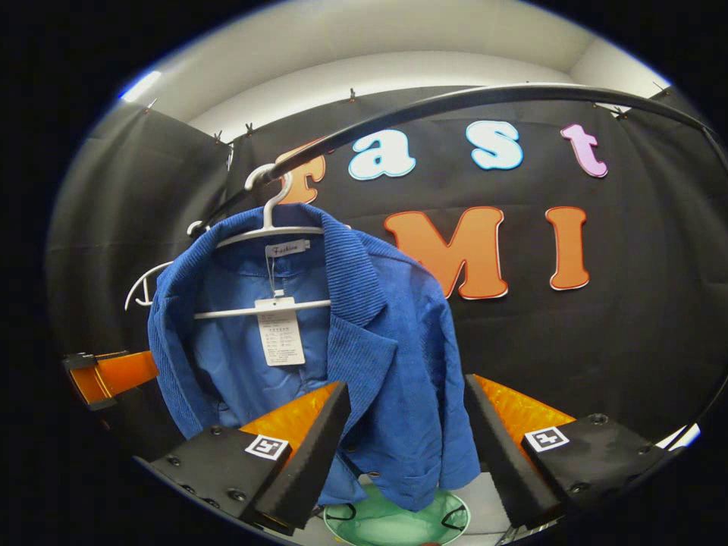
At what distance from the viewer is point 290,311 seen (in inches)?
12.17

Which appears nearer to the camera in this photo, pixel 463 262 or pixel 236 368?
pixel 236 368

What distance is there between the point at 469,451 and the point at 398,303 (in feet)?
1.32

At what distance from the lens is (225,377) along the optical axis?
30.5 cm

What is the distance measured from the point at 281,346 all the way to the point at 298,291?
90 mm

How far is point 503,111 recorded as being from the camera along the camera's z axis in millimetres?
649

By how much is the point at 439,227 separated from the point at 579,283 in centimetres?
55.2

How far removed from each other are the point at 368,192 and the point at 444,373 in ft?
2.29

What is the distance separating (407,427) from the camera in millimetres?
285

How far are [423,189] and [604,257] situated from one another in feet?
2.40

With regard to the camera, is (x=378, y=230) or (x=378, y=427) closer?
(x=378, y=427)

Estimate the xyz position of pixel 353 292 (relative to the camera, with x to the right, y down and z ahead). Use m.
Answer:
(-0.013, 0.026, 0.283)

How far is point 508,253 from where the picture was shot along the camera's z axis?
0.67 m

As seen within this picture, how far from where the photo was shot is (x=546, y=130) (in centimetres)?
58.8

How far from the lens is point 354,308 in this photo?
28.5 cm

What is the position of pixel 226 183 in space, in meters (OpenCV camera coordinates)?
(-0.675, -0.477, 0.953)

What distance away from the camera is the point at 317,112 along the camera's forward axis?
32.89 inches

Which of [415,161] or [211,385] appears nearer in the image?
[211,385]

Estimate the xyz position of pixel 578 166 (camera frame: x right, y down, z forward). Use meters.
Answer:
(0.786, -0.480, 0.556)

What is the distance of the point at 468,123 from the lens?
699 millimetres

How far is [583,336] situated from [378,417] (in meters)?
0.82
